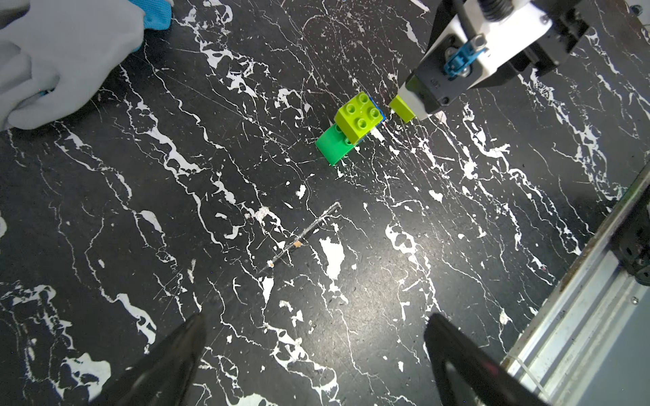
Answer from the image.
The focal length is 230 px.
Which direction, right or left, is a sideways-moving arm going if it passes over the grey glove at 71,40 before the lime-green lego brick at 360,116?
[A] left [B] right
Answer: [B]
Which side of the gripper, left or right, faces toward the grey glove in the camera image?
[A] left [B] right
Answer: [A]
